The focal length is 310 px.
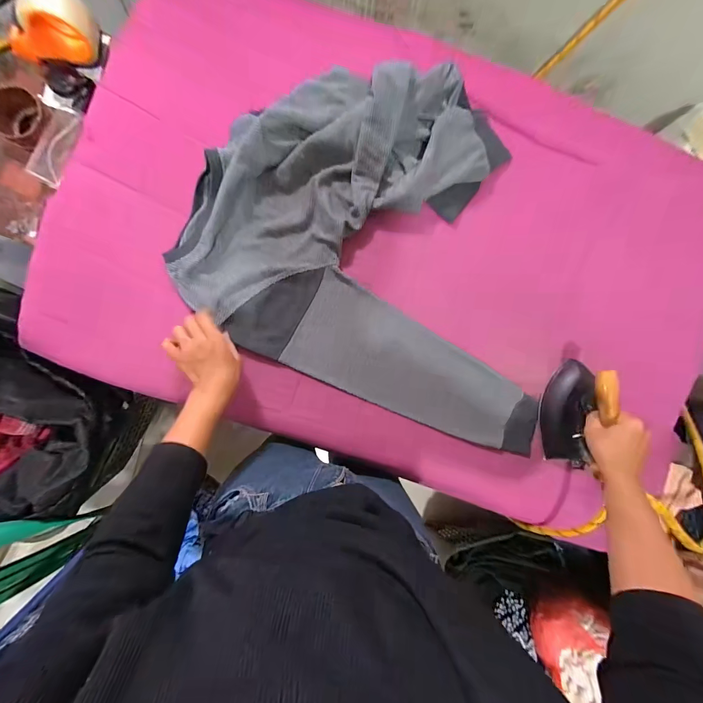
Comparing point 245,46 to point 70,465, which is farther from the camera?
point 245,46

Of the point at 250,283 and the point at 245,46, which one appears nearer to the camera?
the point at 250,283

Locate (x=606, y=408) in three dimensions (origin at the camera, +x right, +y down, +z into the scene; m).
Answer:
(0.417, 0.093, 0.506)

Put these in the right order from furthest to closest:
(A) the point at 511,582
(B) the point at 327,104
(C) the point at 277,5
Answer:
(A) the point at 511,582 > (C) the point at 277,5 > (B) the point at 327,104

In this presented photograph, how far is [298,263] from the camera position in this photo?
0.565 metres

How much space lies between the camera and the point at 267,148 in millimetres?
511

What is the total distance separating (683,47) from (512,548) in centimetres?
140.5

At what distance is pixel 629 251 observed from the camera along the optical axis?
67.9 centimetres

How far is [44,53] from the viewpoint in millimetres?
548

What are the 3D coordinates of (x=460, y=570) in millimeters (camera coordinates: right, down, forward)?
(359, 718, 1015)

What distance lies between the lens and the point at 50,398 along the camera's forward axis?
22.70 inches

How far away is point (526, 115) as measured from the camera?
2.054 feet

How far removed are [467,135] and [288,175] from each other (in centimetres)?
30.6

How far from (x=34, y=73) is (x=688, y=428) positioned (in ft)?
5.007

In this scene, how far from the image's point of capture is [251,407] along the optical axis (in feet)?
1.831

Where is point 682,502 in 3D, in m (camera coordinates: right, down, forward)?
(0.726, 0.332, 0.678)

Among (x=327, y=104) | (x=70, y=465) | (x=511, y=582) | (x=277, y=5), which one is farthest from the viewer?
(x=511, y=582)

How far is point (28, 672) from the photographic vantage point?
0.276 metres

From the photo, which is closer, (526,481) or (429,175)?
(429,175)

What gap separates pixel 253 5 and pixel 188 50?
0.510 feet

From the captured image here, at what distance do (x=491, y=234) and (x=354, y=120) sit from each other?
37.7 centimetres

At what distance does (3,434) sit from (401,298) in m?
0.822

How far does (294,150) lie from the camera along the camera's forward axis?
1.716 ft
